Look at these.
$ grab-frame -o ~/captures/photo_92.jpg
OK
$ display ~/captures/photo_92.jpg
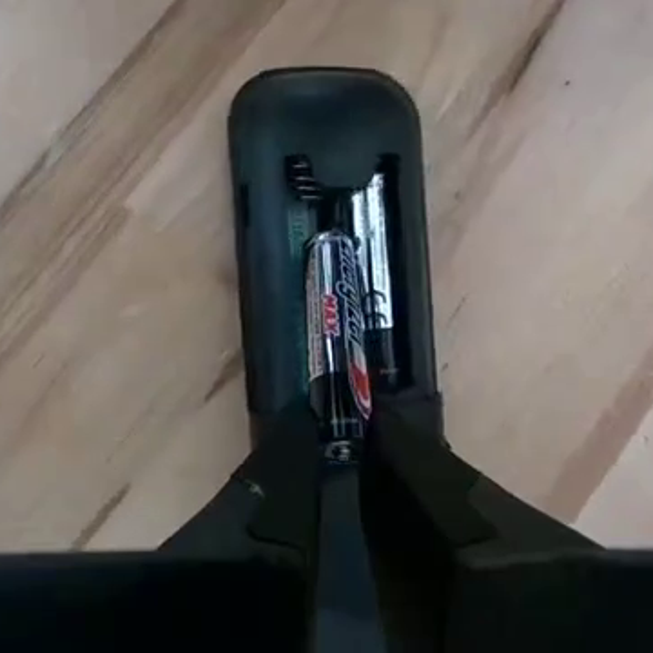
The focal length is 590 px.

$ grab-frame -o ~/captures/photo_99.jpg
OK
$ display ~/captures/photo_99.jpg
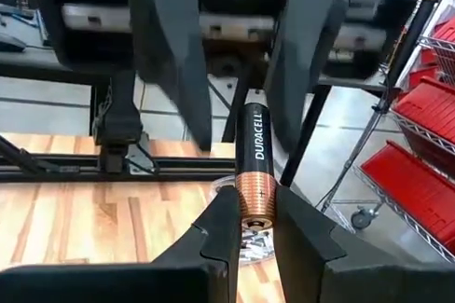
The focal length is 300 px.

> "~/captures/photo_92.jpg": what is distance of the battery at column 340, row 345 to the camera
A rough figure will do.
4 inches
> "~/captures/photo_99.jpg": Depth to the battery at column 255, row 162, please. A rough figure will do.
4 inches
